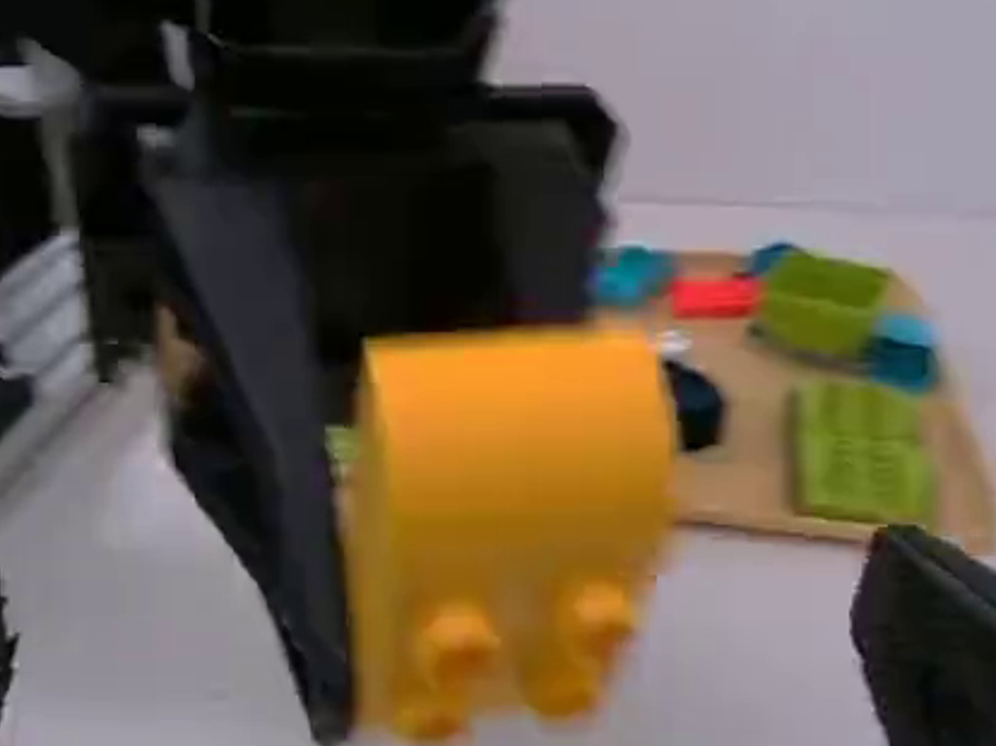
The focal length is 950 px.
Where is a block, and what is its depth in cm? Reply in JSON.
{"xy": [516, 484], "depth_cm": 9.4}
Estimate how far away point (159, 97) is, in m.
0.16
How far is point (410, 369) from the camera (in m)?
0.10
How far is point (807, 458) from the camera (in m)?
0.45
